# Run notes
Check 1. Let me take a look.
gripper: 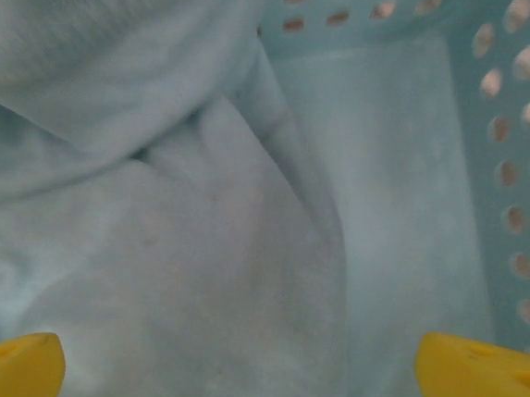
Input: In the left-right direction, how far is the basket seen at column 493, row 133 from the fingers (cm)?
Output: right: 8.4
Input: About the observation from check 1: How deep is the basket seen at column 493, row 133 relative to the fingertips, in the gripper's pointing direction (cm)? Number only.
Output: 5.0
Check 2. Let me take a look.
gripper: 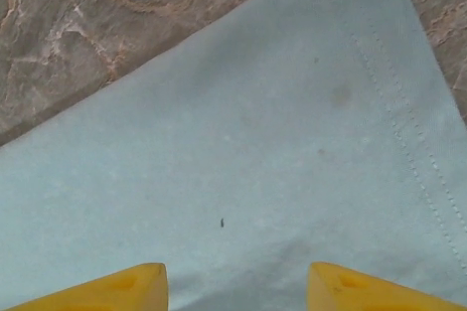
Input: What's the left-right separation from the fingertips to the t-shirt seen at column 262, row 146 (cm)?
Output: right: 1.0
